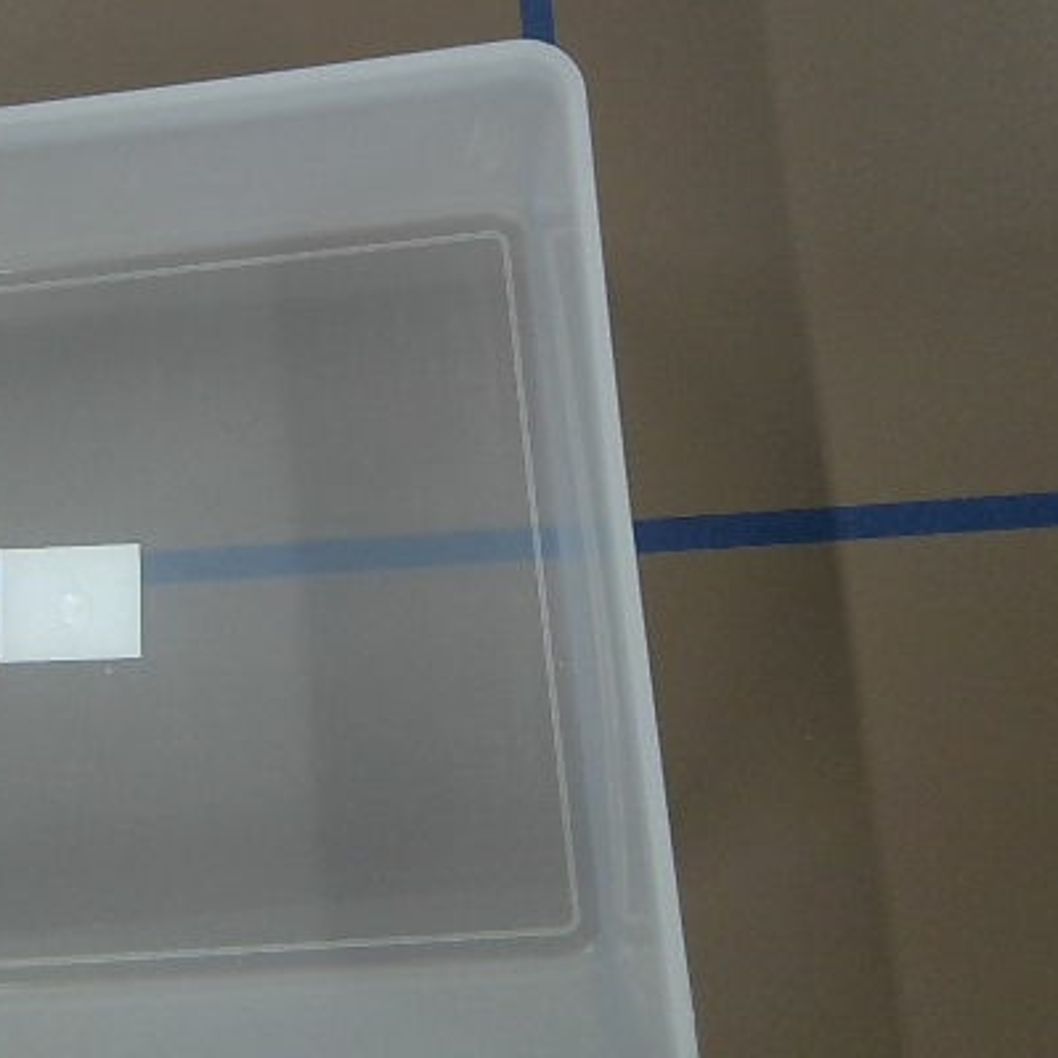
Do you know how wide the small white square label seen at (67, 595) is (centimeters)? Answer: 4.4 cm.
